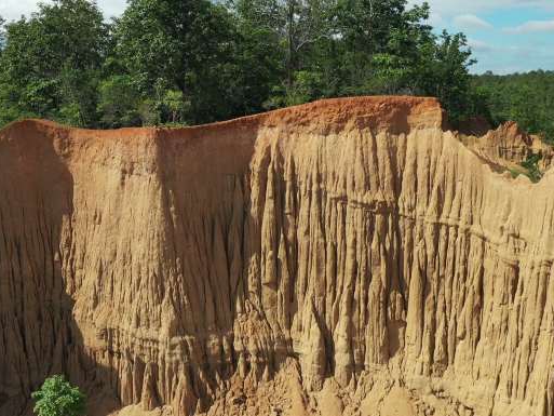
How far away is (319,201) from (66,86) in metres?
15.5

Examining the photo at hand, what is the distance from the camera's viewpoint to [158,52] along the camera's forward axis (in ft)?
85.0

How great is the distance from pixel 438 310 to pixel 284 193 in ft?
18.3

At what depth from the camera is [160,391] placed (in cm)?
1879

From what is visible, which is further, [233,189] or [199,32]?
[199,32]

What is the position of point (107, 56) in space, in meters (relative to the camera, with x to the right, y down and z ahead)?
(-9.61, -8.57, 35.41)

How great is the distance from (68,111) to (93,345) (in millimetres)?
12199

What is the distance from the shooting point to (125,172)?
19430mm

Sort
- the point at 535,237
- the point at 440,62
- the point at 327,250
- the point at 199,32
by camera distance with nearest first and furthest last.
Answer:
the point at 535,237, the point at 327,250, the point at 199,32, the point at 440,62

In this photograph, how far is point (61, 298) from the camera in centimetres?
2027

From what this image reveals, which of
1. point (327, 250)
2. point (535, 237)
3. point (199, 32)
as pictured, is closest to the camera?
point (535, 237)

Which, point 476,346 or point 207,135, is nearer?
point 476,346

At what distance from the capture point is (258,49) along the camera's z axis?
104 ft

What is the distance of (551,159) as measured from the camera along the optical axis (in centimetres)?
2892

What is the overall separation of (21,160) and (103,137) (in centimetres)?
294

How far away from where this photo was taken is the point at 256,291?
19.2 meters

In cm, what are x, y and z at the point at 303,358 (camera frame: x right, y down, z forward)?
(80, 443, 1863)

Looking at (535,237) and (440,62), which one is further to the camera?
(440,62)

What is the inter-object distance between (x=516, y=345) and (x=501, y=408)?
1646 millimetres

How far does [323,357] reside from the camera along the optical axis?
18299mm

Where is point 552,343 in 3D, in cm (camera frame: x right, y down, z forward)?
(628, 308, 1456)

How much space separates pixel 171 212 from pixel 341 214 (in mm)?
5111

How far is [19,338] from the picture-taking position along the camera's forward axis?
64.8 ft
